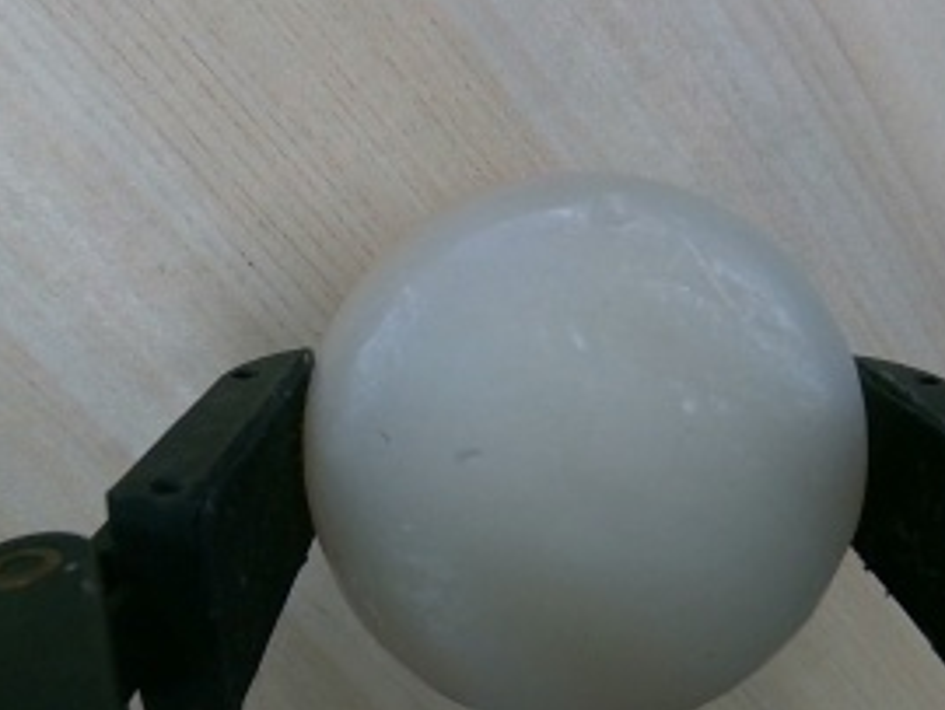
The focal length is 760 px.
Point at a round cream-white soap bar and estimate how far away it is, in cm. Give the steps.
Position in the image: (586, 445)
Edge pixels: (385, 647), (779, 254)
Apparent span = sqrt((779 - 385)^2 + (647 - 254)^2) = 556 px
Real span ≈ 5.8 cm
Distance = focal length * real span / apparent span = 760 * 5.8 / 556 = 7.9 cm
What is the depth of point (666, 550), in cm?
7.6
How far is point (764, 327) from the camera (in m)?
0.076
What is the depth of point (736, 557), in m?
0.077
